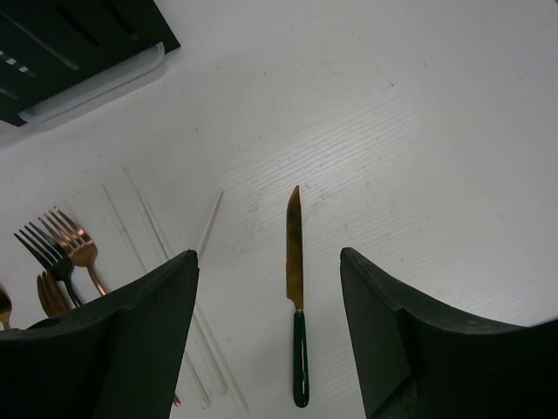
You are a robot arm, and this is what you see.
Exercise: find the lateral displacement from the fingertips to the copper utensil at column 71, row 235. Round it. Looks like 8 inches left.
Project the fingertip-to-copper utensil at column 71, row 235 vector onto the approach axis: how long is it? Round it. Roughly 5 inches ahead of the tips.
What is the forward (approach-axis) distance from the jaw tips to the gold blade at column 295, row 271? Round it. Still 3 inches.
Should you shift left or right to be lined up with the gold blade at column 295, row 271? Looks like right.
